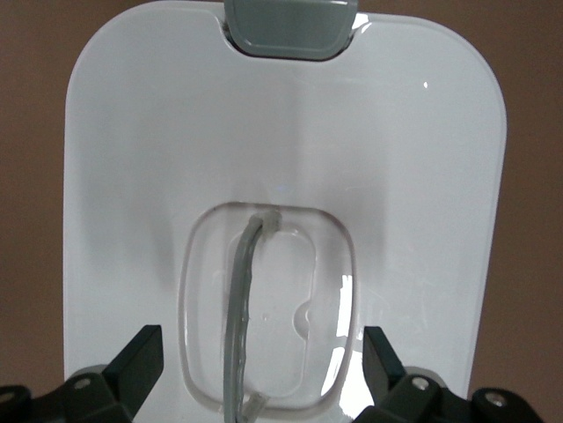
(1) Estimate the distance from the camera to the spot at column 326, row 120. In centimeters, please.
Solution: 17.3
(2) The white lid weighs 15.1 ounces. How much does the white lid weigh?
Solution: 15.1 ounces
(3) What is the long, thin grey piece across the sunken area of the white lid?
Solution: A handle
(4) The handle at column 244, row 291 is how far from the spot at column 219, row 318? In centimeters, please.
Solution: 2.6
(5) Estimate the distance from the camera to the handle at column 244, row 291. In centimeters, please.
Solution: 18.3
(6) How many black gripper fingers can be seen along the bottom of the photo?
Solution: Two
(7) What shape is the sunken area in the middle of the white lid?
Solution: A rounded rectangle
